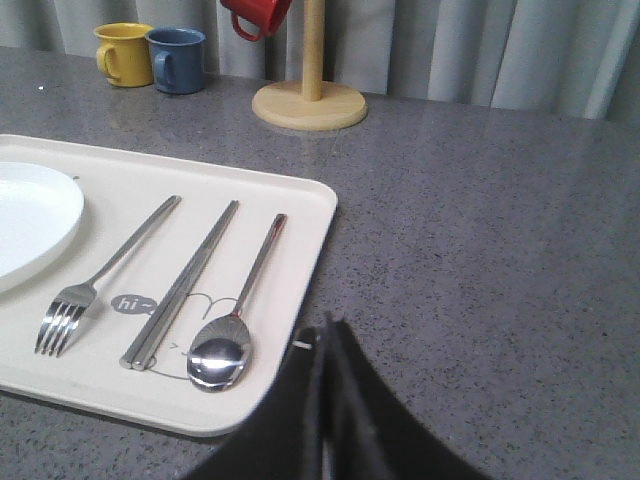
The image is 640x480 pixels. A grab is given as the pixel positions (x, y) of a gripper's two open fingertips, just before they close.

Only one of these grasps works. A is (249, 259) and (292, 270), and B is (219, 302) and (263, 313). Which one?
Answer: B

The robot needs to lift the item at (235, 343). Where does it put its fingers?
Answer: [[221, 302], [261, 312]]

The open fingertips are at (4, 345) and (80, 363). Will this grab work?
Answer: No

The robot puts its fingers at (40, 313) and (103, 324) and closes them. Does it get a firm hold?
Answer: Yes

